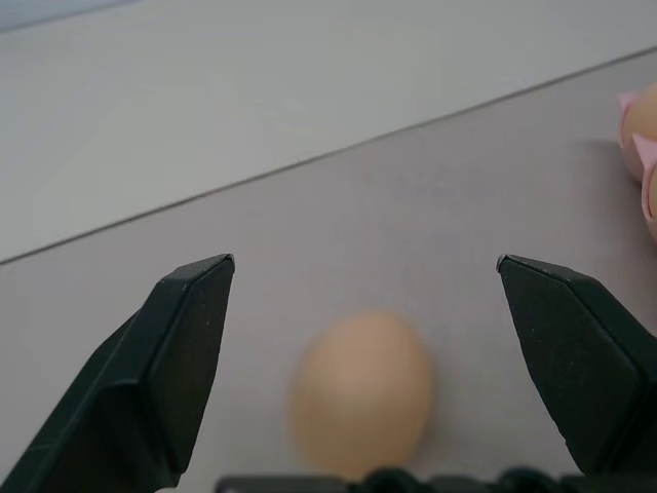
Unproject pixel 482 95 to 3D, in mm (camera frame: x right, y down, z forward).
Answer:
(98, -98, 255)

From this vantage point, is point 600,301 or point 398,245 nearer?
point 600,301

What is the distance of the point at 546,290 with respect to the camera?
84mm

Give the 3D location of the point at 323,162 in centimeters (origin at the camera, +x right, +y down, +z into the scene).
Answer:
(-0.3, -4.8, 22.7)

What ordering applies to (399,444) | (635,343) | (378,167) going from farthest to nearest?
(378,167), (399,444), (635,343)

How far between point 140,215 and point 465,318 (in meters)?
0.17

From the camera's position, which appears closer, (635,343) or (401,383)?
(635,343)

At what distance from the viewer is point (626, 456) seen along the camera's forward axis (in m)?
0.06

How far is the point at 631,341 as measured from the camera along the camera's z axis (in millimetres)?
63

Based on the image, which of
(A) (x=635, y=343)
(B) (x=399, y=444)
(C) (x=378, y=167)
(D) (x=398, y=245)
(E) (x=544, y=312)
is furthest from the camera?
(C) (x=378, y=167)

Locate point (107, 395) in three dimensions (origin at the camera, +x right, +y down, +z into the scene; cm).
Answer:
(-3.2, 2.1, 5.8)

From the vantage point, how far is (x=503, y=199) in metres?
0.19

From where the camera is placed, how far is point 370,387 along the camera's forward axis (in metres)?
0.11

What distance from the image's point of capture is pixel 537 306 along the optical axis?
0.09 m

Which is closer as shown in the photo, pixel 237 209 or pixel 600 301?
pixel 600 301

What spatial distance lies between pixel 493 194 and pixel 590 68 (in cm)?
15.0

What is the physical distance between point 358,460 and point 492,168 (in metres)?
0.16

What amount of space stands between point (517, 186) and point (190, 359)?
0.18 metres

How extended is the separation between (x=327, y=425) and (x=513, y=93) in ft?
0.77

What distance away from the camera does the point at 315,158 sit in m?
0.23

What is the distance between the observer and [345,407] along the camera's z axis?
0.351 feet

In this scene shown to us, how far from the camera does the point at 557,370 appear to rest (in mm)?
79
